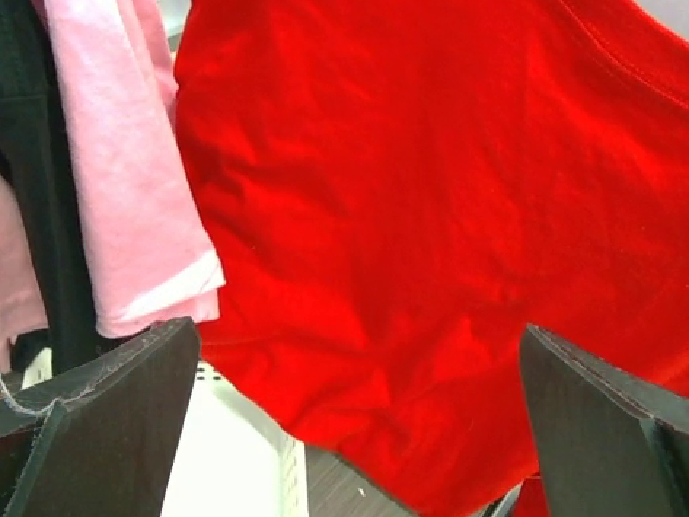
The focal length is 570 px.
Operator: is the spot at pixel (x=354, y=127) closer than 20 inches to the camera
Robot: yes
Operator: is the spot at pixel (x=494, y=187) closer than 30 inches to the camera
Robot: yes
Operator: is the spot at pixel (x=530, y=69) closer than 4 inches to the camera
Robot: no
